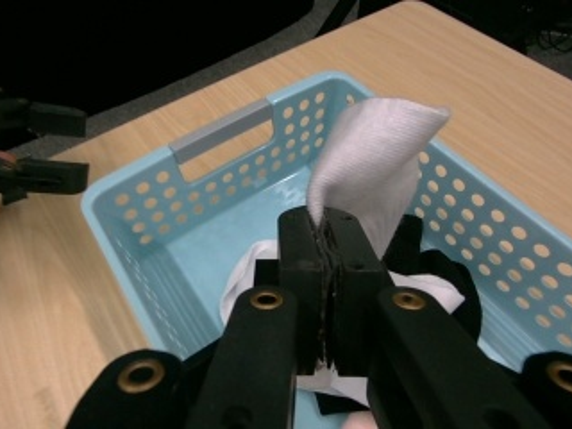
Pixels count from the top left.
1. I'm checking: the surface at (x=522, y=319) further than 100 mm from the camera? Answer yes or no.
Yes
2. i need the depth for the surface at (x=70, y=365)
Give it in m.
0.256 m
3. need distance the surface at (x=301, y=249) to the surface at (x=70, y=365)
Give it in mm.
243 mm
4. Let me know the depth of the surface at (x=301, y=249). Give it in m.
0.087 m
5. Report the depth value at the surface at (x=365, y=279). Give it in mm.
76 mm
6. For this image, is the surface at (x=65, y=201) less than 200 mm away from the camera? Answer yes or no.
No
